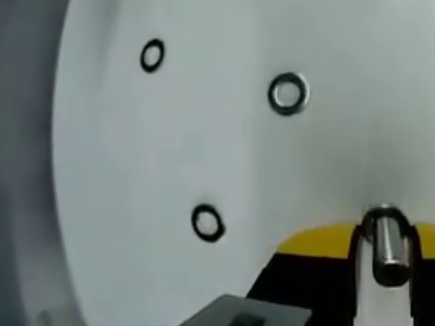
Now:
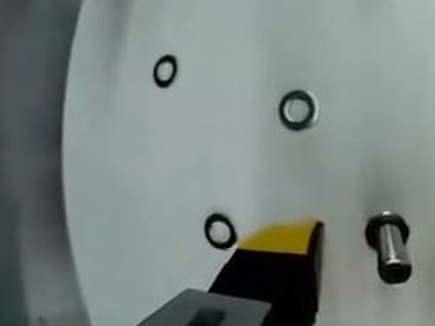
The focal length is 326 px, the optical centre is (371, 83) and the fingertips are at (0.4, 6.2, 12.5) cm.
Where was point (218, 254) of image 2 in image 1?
[205, 247]
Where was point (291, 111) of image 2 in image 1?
[280, 95]
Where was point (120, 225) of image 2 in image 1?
[110, 215]
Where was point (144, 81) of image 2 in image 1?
[132, 66]
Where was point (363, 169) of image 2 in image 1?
[357, 156]
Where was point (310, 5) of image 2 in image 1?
out of view
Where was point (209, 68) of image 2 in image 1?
[198, 51]
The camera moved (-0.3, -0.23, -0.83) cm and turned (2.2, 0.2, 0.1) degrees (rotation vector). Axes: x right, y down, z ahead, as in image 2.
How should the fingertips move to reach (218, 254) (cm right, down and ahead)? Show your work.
In image 1: (205, 247)
Lens distortion: too large to triangulate
Depth ~ 13.5 cm
Right of the camera ~ -7.8 cm
Down from the camera ~ 8.7 cm
Offset = (right, down, depth) - fingertips = (-7.8, 8.7, 13.5) - (0.4, 6.2, 12.5) = (-8.2, 2.5, 1.0) cm
Between the fingers? no
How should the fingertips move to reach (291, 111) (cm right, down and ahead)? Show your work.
In image 1: (280, 95)
Lens distortion: small
Without the rotation = (280, 95) rotated by (-2.2, -0.2, -0.1) degrees = (279, 108)
Parallax in x = 279 - 291 = -12 px
Pixels from centre = 279 - 371 = -92 px
Depth = (focal length * move right - pixels from centre * move ahead) / parallax = (326 * (-0.3) - (-92) * (-0.83)) / (-12) = (-97.8 - 76.36) / (-12) = -174.16 / (-12) = 14.5 cm
Right of the camera ~ -3.7 cm
Down from the camera ~ 1.3 cm
Offset = (right, down, depth) - fingertips = (-3.7, 1.3, 14.5) - (0.4, 6.2, 12.5) = (-4.1, -4.9, 2.0) cm
Between the fingers? no
